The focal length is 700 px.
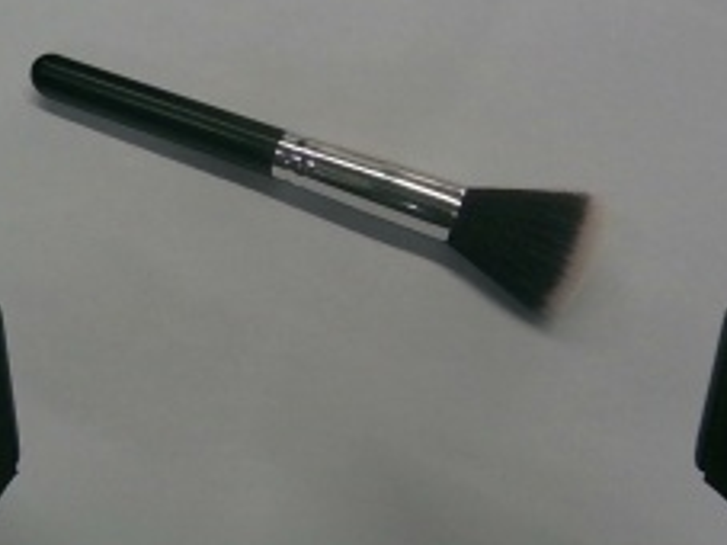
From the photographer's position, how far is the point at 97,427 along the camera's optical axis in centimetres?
15.0

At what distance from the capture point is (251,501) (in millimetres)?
145

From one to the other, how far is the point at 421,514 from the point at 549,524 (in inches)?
1.04

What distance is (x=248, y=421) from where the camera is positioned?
15.2 centimetres

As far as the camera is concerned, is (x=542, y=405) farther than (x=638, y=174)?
No

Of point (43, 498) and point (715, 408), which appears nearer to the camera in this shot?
point (715, 408)

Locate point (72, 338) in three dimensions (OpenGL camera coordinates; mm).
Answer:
(-69, -16, -158)

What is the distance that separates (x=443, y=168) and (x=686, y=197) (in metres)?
0.060

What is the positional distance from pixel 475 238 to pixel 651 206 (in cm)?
5.0

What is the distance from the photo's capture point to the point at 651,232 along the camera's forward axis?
0.179 m

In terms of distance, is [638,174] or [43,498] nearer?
[43,498]

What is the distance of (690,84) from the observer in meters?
0.199

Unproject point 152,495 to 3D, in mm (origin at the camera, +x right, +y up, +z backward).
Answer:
(-46, -48, -144)

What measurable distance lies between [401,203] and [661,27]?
0.329ft

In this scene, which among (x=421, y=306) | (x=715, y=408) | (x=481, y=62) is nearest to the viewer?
(x=715, y=408)

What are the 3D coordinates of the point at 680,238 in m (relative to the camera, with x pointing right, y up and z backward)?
(0.076, 0.008, -0.179)

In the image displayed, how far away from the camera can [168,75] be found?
192 millimetres

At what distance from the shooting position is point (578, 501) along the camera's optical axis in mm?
150

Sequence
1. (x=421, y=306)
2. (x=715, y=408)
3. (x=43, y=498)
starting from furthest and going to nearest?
1. (x=421, y=306)
2. (x=43, y=498)
3. (x=715, y=408)

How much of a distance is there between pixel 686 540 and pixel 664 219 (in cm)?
7.6

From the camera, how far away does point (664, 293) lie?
0.172 metres

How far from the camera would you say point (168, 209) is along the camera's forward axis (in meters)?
0.174

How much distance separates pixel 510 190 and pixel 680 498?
0.246 ft
